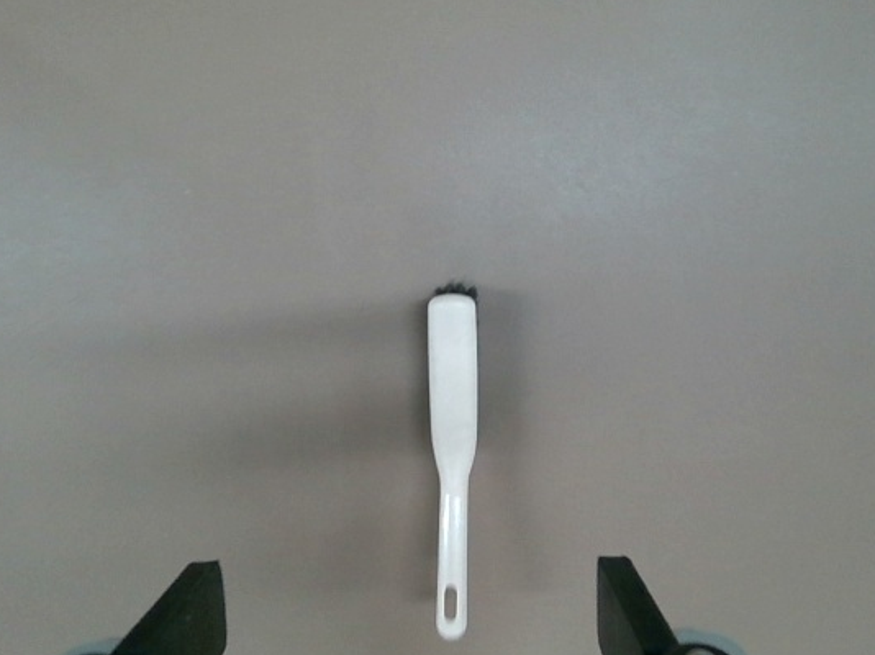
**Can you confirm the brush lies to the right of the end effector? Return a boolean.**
True

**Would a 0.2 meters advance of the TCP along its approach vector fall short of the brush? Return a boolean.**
True

